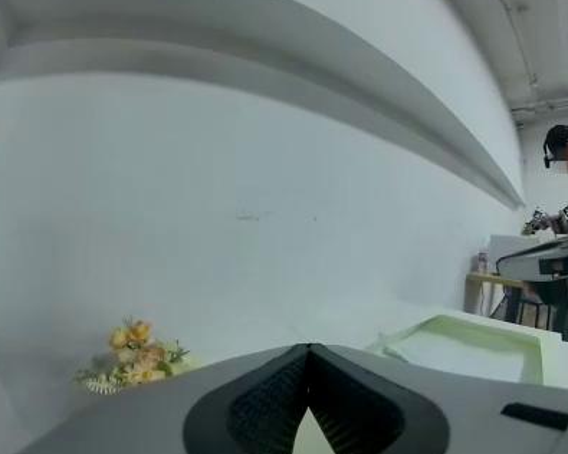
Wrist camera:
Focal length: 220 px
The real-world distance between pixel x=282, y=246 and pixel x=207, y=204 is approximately 18.9 cm.
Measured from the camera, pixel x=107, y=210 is 33.7 cm away.
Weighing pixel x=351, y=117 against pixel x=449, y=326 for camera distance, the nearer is pixel x=449, y=326.
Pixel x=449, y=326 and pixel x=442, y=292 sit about 69.7 cm from each other.
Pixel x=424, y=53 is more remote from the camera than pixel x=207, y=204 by 15.3 cm.
